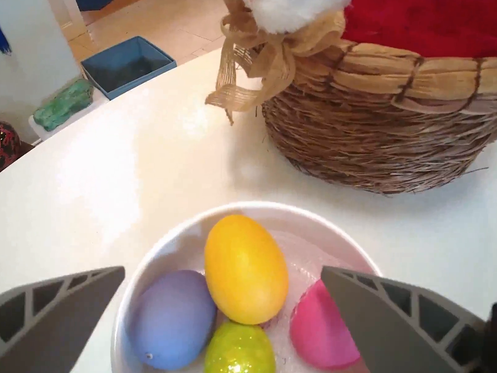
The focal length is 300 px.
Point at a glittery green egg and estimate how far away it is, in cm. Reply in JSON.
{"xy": [240, 369], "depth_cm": 12.6}
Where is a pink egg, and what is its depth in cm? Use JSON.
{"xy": [319, 334], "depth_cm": 13.2}
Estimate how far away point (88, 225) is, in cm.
24.3
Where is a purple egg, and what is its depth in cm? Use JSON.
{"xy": [171, 320], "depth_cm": 13.3}
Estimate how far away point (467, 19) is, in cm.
18.3
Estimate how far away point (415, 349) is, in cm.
6.3
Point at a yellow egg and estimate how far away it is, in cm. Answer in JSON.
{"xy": [246, 269], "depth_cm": 13.7}
